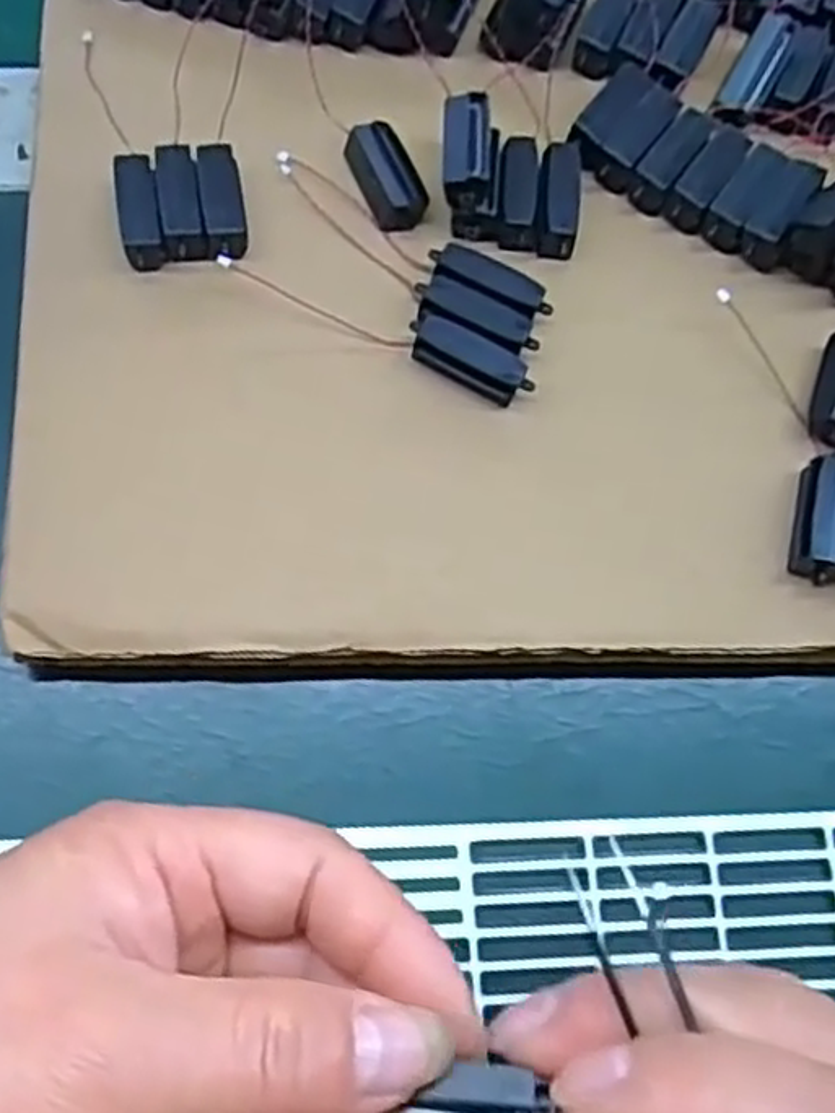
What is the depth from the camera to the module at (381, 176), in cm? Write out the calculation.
Edges: (359, 124), (412, 229)
Actual size across the view ≈ 3.0 cm
Apparent size = √((412 - 359)² + (229 - 124)²) = 118 px
Focal length ≈ 1070 px
Distance from the camera = focal length · actual size / apparent size = 1070 · 3.0 / 118 = 27.2 cm
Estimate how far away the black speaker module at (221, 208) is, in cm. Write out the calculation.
Edges: (215, 143), (232, 259)
Actual size across the view ≈ 2.9 cm
Apparent size = √((232 - 215)² + (259 - 143)²) = 117 px
Distance from the camera = focal length · actual size / apparent size = 1070 · 2.9 / 117 = 26.5 cm
